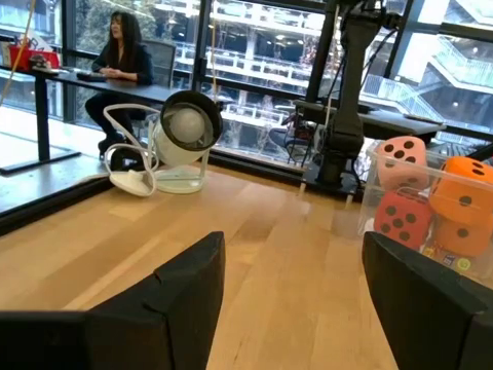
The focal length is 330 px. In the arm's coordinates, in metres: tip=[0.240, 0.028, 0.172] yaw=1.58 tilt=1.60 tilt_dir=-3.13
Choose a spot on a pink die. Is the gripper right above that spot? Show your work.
Pink die: pixel (400, 175)
Where the gripper would land: below the image
Gap right in the image: about 0.207 m
Gap up in the image: about 0.378 m
Image right, in the arm's axes = (cos(yaw), sin(yaw)) = (cos(1.58), sin(1.58)) = (-0.009, 1.000)
Image up, in the arm's axes = (-sin(yaw), cos(yaw)) = (-1.000, -0.009)
Move = gap right * image right + gap up * image up = 0.207 * (-0.009, 1.000) + 0.378 * (-1.000, -0.009) = (-0.380, 0.204) m
Target = tip + move = (0.240, 0.028) + (-0.380, 0.204) = (-0.140, 0.232) m
Length of the move = sqrt((-0.380)^2 + 0.204^2) = 0.431 m
Lined up (within 0.02 m)? 0.431 >= 0.02, so no
